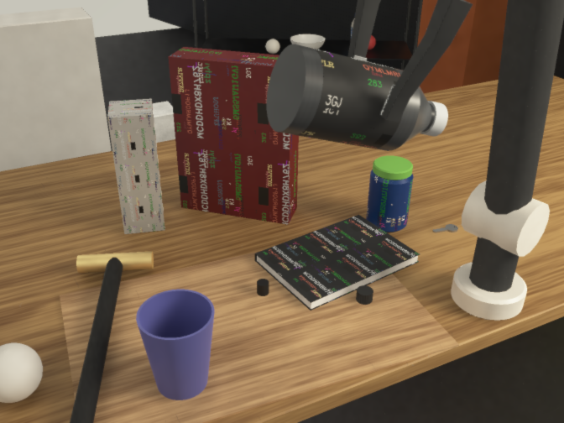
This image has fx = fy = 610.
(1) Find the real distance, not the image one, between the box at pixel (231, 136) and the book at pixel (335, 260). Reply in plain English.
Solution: Roughly 10.4in.
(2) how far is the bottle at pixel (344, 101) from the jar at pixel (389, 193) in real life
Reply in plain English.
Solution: The distance is about 20.8in.
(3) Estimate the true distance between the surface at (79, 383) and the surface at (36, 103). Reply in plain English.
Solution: Looks like 58.2in.
